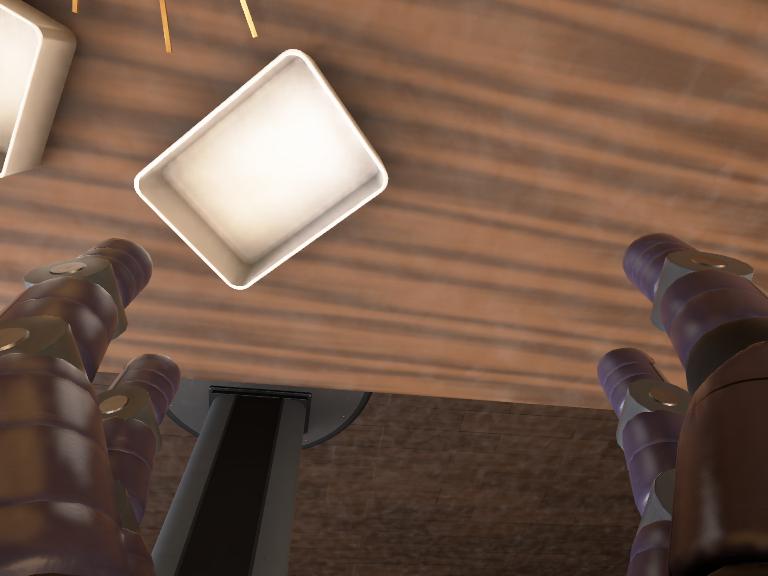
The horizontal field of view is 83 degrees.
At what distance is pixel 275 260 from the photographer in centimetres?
40.4

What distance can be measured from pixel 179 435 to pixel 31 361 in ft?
5.408

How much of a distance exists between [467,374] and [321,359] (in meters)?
0.185

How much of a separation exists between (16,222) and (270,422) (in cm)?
73.2

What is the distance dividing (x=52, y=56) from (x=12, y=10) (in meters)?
0.034

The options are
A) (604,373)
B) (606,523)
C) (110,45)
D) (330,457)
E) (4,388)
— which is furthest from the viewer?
(606,523)

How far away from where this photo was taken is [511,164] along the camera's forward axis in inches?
17.08

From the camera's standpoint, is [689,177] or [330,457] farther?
[330,457]

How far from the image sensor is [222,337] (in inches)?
19.48

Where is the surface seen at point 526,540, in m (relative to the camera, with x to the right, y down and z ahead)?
(0.636, 1.127, 1.927)

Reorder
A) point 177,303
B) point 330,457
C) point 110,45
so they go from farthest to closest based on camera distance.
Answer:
point 330,457
point 177,303
point 110,45

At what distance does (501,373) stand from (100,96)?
1.689 ft

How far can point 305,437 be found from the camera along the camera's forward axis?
1206 mm

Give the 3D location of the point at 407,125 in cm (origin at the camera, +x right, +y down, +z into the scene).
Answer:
(2.2, -15.4, 40.9)

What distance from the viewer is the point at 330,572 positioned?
1913 mm

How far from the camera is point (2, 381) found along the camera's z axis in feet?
0.213

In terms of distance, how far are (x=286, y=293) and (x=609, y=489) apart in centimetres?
190.3

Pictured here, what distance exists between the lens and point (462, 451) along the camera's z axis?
1.647 m

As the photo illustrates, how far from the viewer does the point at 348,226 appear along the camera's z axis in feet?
1.472

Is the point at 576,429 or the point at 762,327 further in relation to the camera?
the point at 576,429

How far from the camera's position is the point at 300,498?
1.689 meters

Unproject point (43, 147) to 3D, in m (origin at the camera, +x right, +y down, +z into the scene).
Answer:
(-0.304, -0.126, 0.386)

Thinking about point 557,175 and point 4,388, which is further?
point 557,175
